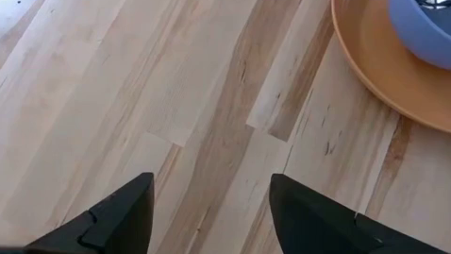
Question: To drag the bowl seen at column 444, row 34 across to the plate seen at column 440, row 96, does it go up or down in the image?
Answer: down

Question: Does pushing the gripper 10 cm ahead make its fingertips overshoot the plate seen at column 440, row 96?
Answer: no

Question: Please indicate whether the plate seen at column 440, row 96 is to the right or left of the gripper jaws in the image.
Answer: right

Question: Do the jaws appear to the left of the bowl seen at column 444, row 34?
Answer: yes

